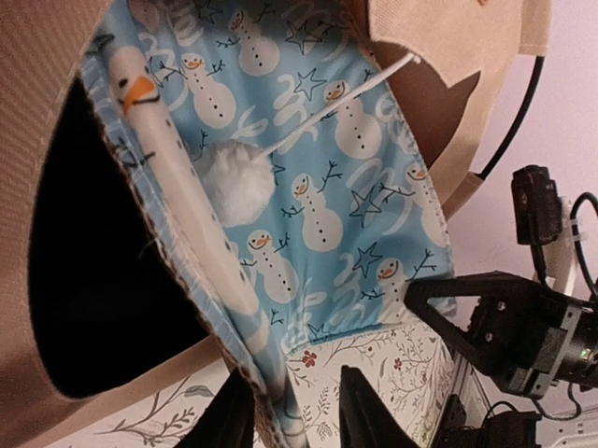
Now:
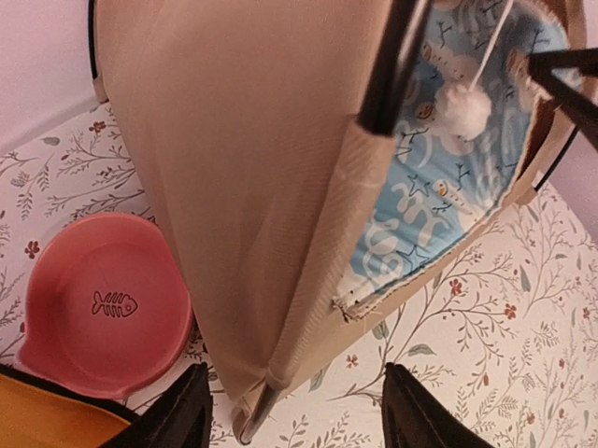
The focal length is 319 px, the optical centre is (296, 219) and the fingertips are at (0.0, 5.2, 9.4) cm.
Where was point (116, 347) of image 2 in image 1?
out of view
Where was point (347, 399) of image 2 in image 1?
[115, 435]
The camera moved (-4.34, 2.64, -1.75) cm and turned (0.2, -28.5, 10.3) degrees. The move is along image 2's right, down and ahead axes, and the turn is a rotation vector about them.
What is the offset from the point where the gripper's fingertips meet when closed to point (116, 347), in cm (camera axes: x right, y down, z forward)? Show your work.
Same point in image 1: out of view, so can't triangulate
Depth ≈ 18.5 cm
Right of the camera ≈ -12.5 cm
Down from the camera ≈ 8.9 cm
From the fingertips = (right, down, depth) - fingertips = (-12.5, 8.9, 18.5) - (0.0, 5.2, 9.4) = (-12.5, 3.7, 9.1) cm
Between the fingers? no
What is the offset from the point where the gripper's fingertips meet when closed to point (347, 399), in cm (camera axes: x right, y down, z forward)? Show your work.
Same point in image 1: (115, 435)
Lens distortion: too large to triangulate
Depth ≈ 20.6 cm
Right of the camera ≈ 3.7 cm
Down from the camera ≈ 13.2 cm
From the fingertips = (right, down, depth) - fingertips = (3.7, 13.2, 20.6) - (0.0, 5.2, 9.4) = (3.7, 8.0, 11.2) cm
Between the fingers? no
